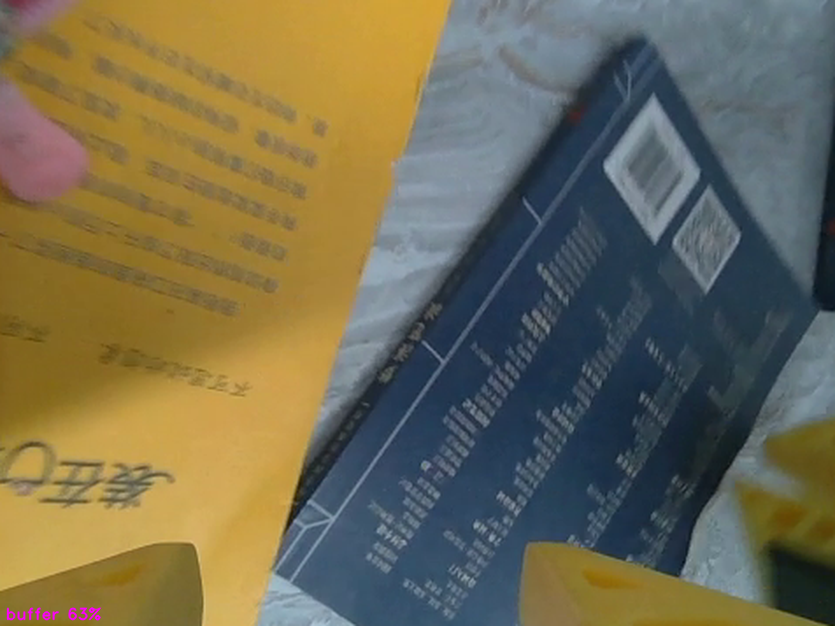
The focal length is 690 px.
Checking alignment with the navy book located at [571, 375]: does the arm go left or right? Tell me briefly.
Right, that's it.
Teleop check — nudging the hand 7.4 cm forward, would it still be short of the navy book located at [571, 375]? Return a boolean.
True
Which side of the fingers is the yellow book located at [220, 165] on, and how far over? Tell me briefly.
2.7 cm to the left, more or less.
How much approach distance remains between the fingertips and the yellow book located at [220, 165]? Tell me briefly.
7.1 cm.
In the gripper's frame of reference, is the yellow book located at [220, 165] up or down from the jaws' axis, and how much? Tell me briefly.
Just 3.9 cm up.
